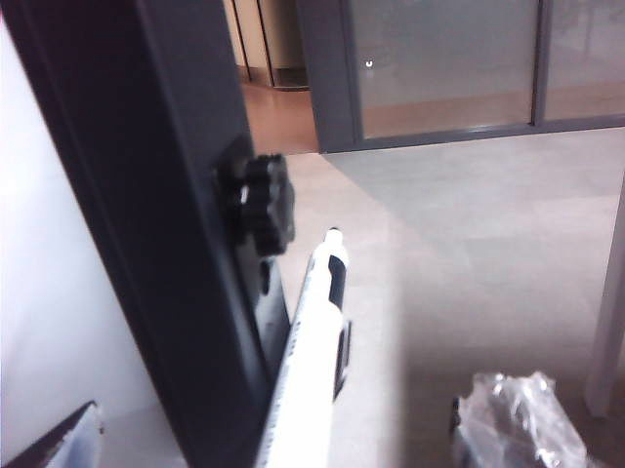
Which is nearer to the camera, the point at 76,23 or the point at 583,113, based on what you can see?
the point at 76,23

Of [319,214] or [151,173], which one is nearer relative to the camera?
[151,173]

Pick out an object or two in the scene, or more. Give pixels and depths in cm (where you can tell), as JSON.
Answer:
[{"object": "whiteboard", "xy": [39, 292]}, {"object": "marker pen", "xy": [318, 332], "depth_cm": 13.1}]

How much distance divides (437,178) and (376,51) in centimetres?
91.2

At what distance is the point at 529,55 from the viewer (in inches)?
105.58

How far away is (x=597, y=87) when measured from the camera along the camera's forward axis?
8.953 ft

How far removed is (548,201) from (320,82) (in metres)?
1.553

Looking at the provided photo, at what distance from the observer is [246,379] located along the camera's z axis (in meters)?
0.112

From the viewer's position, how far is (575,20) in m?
2.579

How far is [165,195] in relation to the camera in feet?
0.298

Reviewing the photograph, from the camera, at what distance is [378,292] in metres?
1.603

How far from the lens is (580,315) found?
4.425ft

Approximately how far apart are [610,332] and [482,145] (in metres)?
2.102

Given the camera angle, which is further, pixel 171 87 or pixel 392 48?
pixel 392 48

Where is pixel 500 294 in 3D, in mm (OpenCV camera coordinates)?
(610, 209, 1492)

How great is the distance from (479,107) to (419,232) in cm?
133.4

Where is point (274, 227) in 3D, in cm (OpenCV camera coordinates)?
(-1.0, -0.1, 10.1)

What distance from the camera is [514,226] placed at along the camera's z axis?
6.184ft
